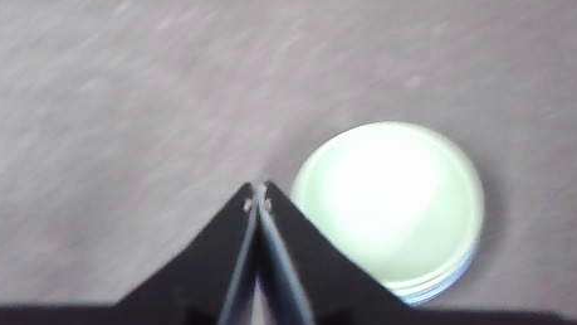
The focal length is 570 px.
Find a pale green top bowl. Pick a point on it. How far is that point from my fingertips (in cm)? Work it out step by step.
Where the fingertips would meet: at (258, 197), depth ≈ 13.4 cm
Pale green top bowl: at (390, 189), depth ≈ 49.0 cm
Forward = object depth - fingertip depth = 49.0 - 13.4 = 35.6 cm
Right of the fingertips ≈ 11.4 cm
Down from the fingertips ≈ 6.2 cm
Straight-line distance = √(forward² + right² + down²) = √(35.6² + 11.4² + 6.2²) = 37.9 cm
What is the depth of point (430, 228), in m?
0.460
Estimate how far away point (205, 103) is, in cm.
63.3
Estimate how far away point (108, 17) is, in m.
0.767
